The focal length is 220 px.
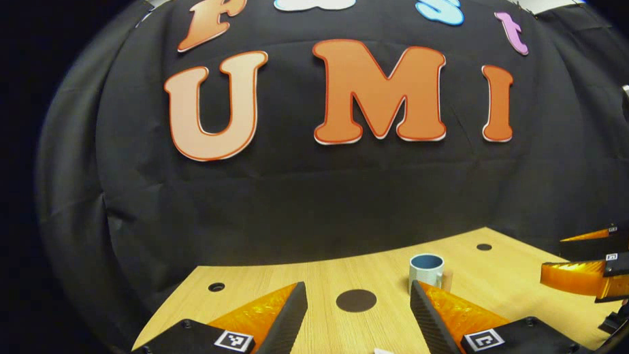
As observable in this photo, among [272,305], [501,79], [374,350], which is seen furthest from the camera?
[501,79]

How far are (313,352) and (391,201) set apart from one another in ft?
1.455

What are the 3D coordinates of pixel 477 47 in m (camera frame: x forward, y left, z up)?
(0.399, -0.448, 0.465)

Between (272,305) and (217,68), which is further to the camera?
(217,68)

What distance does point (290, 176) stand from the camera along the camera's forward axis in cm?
53.6

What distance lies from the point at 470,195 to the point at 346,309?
0.513 metres

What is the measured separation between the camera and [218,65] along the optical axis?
0.460m

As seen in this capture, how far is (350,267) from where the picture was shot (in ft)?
1.650

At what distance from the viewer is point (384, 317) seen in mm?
291

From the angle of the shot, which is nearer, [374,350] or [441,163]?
[374,350]

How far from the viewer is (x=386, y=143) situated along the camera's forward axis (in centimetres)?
51.1

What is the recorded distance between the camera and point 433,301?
0.091m

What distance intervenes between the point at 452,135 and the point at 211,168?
0.654m

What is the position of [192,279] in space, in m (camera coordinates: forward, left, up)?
(0.486, 0.368, -0.312)

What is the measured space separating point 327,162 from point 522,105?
64.8 centimetres

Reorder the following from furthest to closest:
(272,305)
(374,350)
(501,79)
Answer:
(501,79)
(374,350)
(272,305)

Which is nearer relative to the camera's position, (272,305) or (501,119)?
(272,305)

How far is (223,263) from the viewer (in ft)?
1.903

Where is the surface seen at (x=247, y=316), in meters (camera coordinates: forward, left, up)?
(0.091, 0.041, -0.082)

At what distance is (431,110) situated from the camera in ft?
1.532

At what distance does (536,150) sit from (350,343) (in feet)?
2.567

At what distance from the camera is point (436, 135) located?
479mm

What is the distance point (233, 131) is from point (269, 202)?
22.2 cm
